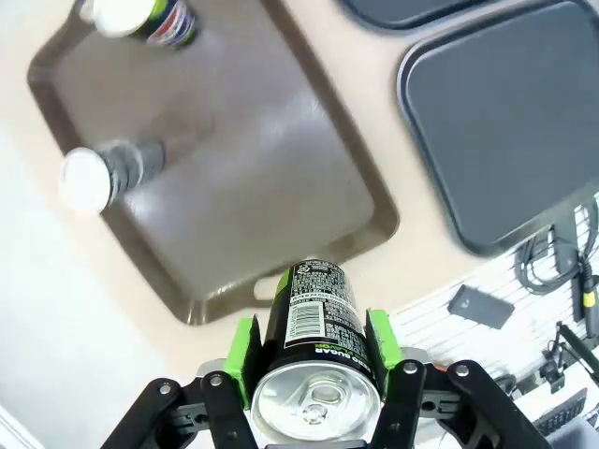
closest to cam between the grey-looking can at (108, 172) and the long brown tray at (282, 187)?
the grey-looking can
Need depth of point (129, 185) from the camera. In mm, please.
approximately 256 mm
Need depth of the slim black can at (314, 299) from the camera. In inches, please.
approximately 5.5 in
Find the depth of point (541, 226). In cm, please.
approximately 36.4 cm
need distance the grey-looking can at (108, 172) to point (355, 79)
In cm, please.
approximately 23.9 cm
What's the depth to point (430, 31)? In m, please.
approximately 0.280 m
